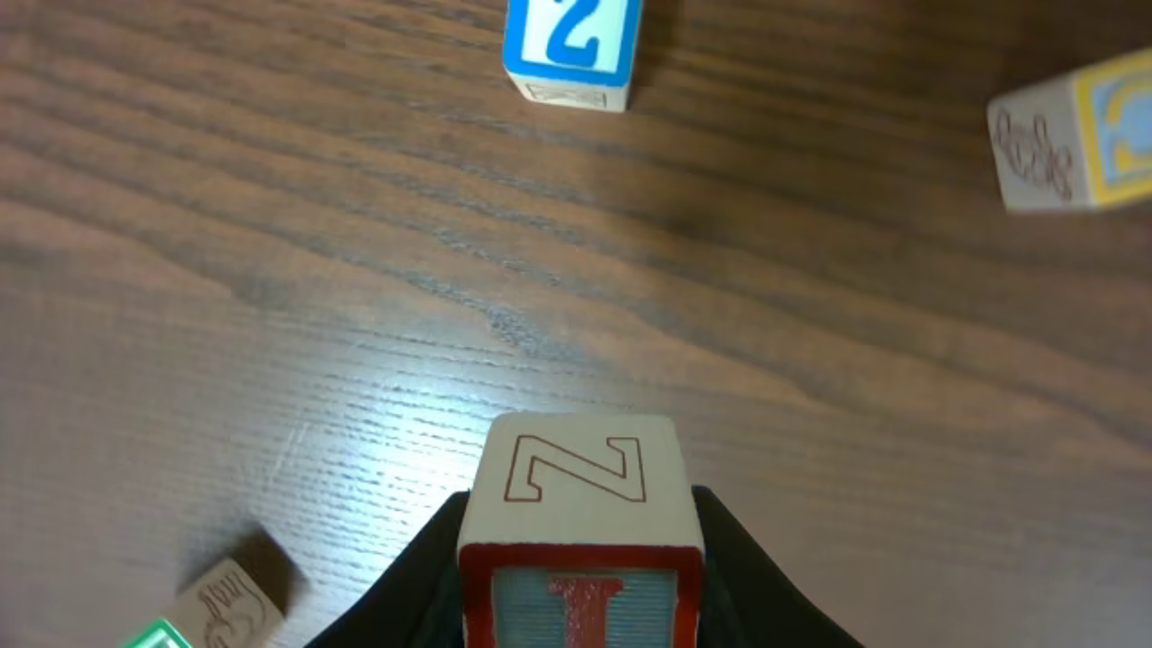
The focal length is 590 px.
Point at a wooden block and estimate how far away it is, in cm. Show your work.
Location: (569, 36)
Opposite edges: (504, 42), (634, 57)
Span in pixels = √((634 - 504)² + (57 - 42)²) = 131 px
Real span ≈ 3.0 cm
Distance = focal length · real span / span in pixels = 590 · 3.0 / 131 = 13.5 cm
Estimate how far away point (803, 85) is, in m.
0.16
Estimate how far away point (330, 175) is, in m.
0.17
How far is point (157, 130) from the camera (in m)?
0.17
